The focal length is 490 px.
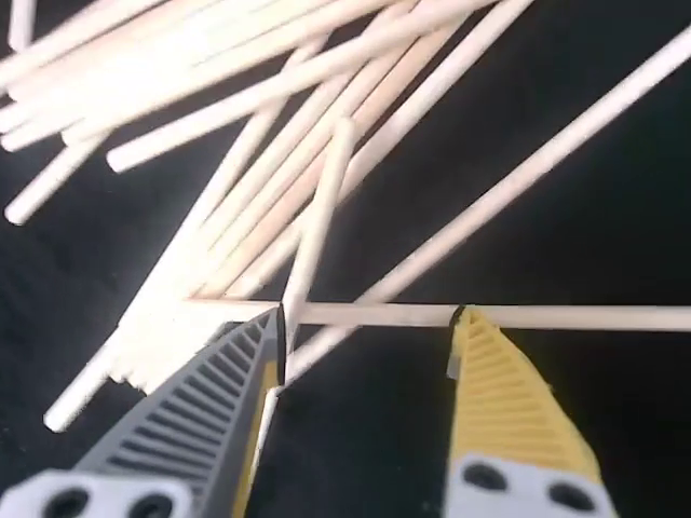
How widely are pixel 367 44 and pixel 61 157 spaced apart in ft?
0.345

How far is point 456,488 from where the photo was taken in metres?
0.073

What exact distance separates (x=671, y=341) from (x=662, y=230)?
3.0 cm

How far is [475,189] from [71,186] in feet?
0.422

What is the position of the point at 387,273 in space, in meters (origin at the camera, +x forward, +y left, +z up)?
(0.146, -0.016, -0.006)

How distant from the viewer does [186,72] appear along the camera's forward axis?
0.492 feet

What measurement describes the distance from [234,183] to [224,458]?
8.9 cm

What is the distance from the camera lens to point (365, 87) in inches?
5.58

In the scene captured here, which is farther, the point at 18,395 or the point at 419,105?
the point at 18,395

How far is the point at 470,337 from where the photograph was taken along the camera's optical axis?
0.114 m

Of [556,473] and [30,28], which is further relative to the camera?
[30,28]

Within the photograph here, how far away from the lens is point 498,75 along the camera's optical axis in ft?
0.449

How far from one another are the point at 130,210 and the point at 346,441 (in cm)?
10.0

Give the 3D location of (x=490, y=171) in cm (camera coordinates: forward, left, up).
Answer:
(13.9, -4.4, 2.3)

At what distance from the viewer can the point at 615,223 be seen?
0.135 meters

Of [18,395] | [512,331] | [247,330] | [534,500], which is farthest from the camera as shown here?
[18,395]

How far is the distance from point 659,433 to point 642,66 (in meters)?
0.099

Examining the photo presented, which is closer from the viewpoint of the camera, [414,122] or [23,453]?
[414,122]

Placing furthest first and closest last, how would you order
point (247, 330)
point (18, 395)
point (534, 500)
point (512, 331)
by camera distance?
point (18, 395), point (512, 331), point (247, 330), point (534, 500)

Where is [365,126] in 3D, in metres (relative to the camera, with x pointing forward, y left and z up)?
(0.143, -0.009, 0.037)

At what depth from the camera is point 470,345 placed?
0.364 feet

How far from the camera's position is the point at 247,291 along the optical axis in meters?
0.152

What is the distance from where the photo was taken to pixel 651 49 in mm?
129
